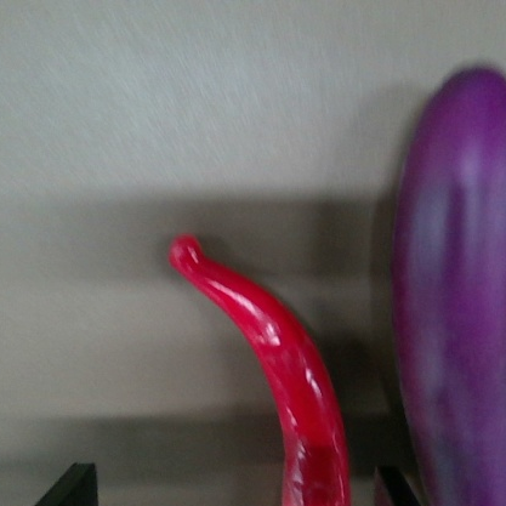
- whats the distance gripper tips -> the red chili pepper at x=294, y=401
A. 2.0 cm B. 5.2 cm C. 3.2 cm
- C
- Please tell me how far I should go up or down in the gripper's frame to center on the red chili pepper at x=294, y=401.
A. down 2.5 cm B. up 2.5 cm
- B
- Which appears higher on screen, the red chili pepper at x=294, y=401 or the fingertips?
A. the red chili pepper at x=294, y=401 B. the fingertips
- A
